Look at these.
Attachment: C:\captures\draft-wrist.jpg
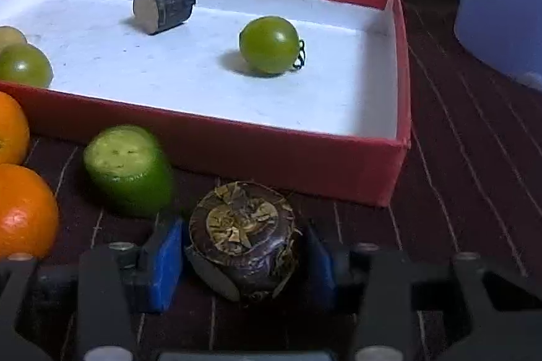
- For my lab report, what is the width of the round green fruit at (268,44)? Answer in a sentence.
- The round green fruit at (268,44) is approximately 3.4 centimetres in width.
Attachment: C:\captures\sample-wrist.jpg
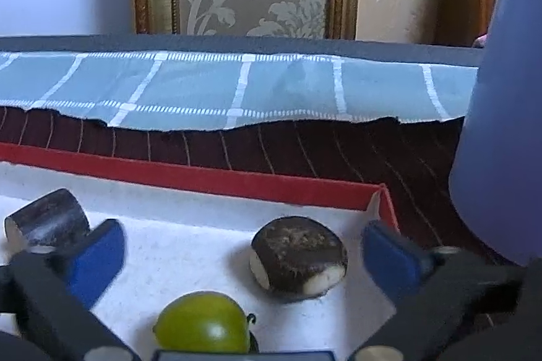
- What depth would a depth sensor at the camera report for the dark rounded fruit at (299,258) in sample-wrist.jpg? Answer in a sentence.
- Measured from the camera, the dark rounded fruit at (299,258) in sample-wrist.jpg is 18.7 centimetres away.
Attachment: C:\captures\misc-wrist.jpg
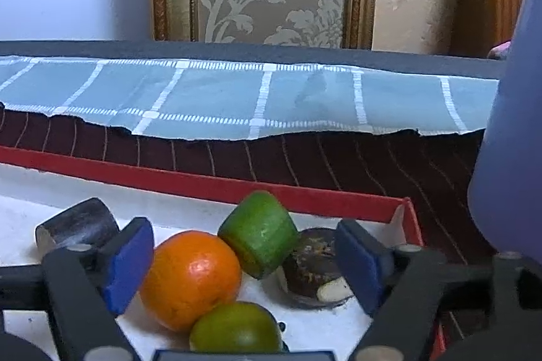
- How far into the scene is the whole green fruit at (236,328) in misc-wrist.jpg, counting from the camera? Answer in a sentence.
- Along the camera's viewing axis, the whole green fruit at (236,328) in misc-wrist.jpg is 15.2 centimetres out.
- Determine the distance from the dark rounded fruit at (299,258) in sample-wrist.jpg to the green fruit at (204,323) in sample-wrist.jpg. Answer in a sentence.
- The dark rounded fruit at (299,258) in sample-wrist.jpg and the green fruit at (204,323) in sample-wrist.jpg sit about 5.6 centimetres from each other.
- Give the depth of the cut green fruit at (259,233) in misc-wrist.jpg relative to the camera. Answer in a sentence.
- In camera coordinates, the cut green fruit at (259,233) in misc-wrist.jpg has a depth of 18.0 centimetres.
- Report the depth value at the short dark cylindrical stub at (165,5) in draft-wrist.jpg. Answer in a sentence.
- Seen from the camera, the short dark cylindrical stub at (165,5) in draft-wrist.jpg lies at a depth of 30.1 centimetres.
